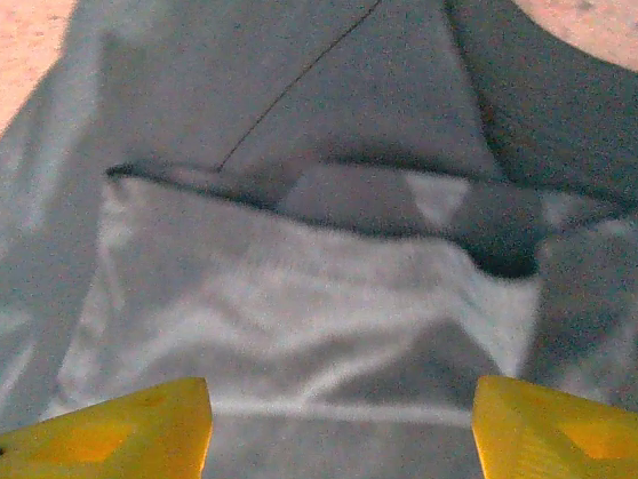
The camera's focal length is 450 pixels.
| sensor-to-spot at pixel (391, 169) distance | 6 in |
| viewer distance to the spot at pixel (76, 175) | 9 in |
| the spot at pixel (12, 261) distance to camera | 10 in |
